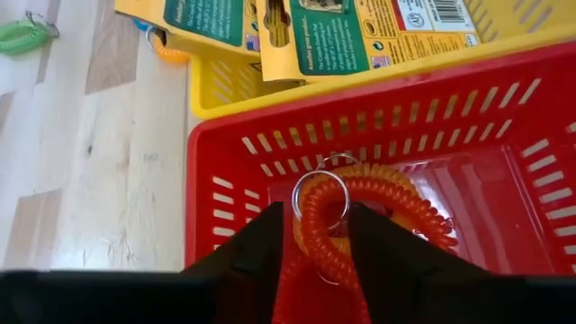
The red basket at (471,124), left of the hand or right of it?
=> Right.
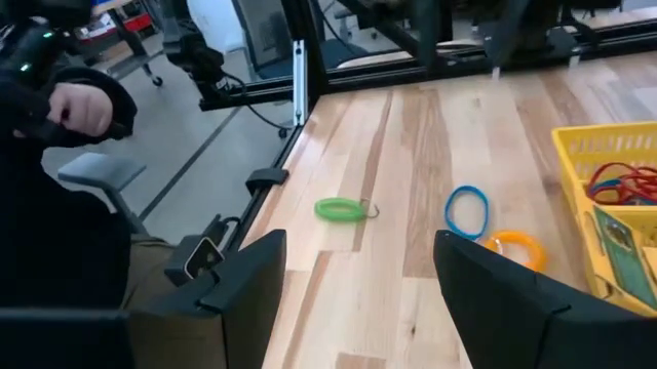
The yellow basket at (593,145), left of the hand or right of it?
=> Right.
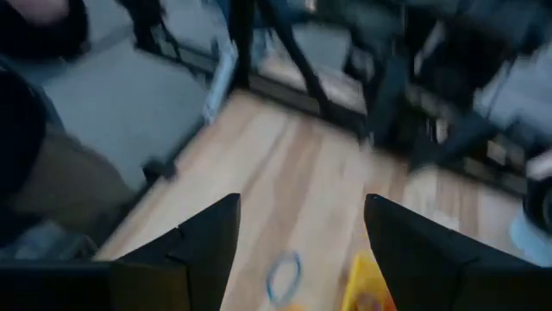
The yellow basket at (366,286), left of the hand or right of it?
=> Right.
